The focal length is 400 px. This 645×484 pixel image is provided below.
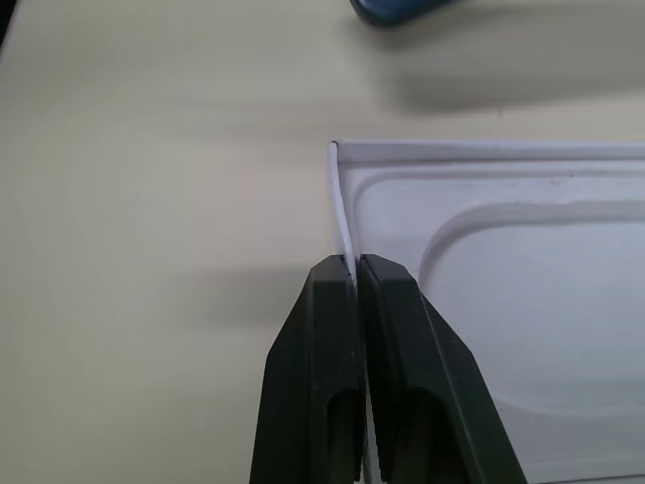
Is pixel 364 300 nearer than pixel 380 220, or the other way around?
pixel 364 300

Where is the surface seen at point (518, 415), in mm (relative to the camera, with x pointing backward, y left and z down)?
(-91, -46, 40)

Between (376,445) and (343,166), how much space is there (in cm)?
7.8

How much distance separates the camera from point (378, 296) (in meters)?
0.07

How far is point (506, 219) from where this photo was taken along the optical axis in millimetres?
119

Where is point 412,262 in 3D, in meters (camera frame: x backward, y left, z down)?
(-0.106, -0.025, 0.006)

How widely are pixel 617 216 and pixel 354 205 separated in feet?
0.28

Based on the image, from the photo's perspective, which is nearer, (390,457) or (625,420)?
(390,457)

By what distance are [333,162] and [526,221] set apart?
61 millimetres

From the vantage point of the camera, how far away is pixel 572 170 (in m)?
0.12

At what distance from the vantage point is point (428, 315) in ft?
0.23

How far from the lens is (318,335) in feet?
0.21

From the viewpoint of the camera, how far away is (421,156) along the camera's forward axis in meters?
0.12

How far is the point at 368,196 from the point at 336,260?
32 millimetres

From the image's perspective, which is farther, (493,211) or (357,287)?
(493,211)

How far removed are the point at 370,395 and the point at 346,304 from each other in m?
0.02

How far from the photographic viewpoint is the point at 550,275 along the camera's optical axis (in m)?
0.11

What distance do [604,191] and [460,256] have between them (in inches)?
2.23

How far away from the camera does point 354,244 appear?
105mm

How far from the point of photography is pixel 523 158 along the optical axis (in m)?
0.13

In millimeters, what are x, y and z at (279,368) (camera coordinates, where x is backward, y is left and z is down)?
(-64, 6, 20)
